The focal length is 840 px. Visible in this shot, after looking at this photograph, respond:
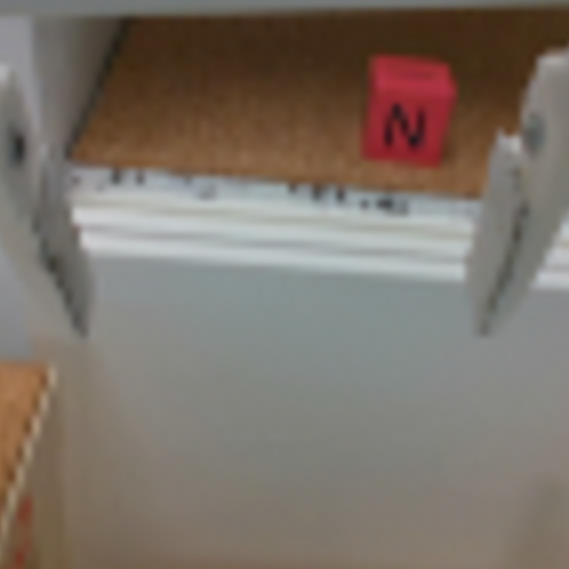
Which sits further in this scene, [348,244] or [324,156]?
[324,156]

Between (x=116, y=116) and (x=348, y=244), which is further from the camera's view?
(x=116, y=116)

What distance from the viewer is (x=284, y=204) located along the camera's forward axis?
1.214ft

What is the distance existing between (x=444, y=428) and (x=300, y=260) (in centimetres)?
11.7

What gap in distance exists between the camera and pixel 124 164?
1.244ft

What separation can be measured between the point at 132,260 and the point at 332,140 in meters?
0.121

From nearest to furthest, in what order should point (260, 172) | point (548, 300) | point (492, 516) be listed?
point (548, 300) < point (260, 172) < point (492, 516)

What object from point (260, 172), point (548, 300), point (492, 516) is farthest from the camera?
point (492, 516)

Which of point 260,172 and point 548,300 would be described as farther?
point 260,172

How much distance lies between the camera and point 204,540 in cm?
45.3

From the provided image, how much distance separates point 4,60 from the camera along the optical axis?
0.318 meters

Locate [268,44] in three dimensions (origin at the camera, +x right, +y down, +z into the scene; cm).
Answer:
(-0.9, -13.6, 47.8)

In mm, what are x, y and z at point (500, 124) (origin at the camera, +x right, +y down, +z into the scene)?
(110, -82, 427)

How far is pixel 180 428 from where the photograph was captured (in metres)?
0.400

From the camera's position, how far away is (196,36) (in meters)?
0.480

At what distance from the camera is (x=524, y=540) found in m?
0.448

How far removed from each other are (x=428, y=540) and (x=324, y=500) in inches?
2.56

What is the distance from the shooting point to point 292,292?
0.350m

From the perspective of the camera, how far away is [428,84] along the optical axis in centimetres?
37.2

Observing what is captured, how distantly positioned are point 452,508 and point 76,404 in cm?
19.6

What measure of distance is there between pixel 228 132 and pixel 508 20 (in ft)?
0.745

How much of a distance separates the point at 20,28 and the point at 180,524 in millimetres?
260

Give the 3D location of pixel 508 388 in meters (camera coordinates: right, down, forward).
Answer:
(0.102, 0.047, 0.381)
